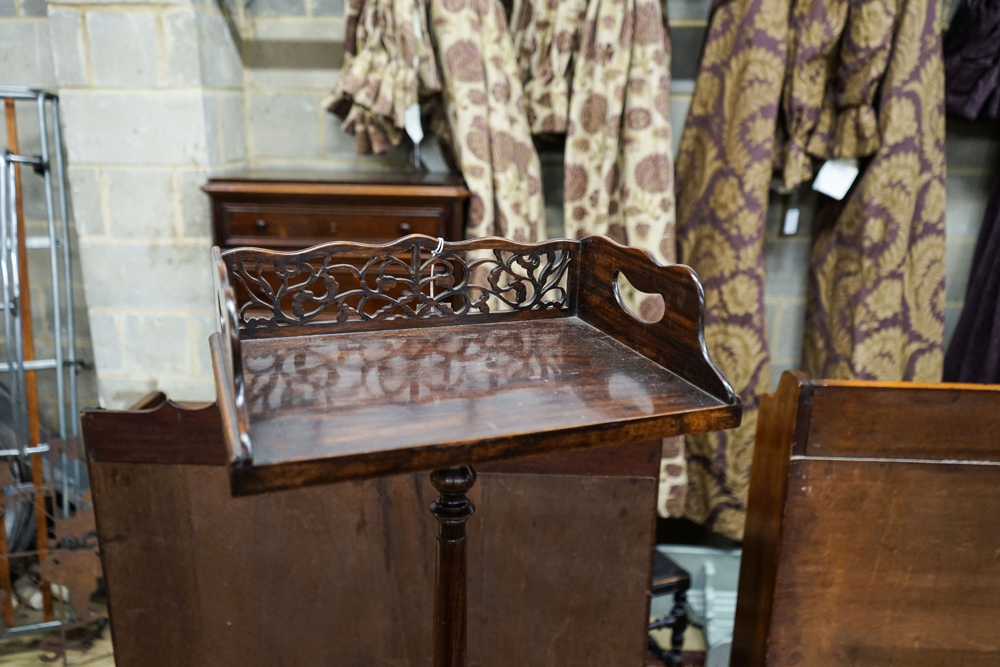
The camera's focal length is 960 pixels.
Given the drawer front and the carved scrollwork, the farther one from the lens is the drawer front.
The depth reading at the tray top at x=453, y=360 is 1.12 m.
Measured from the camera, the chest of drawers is 1.90 m away.
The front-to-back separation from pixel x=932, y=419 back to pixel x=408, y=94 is 0.45 m.
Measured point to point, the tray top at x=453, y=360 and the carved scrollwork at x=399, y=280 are 0.17 m apart.
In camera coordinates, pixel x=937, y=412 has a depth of 1.52 m.
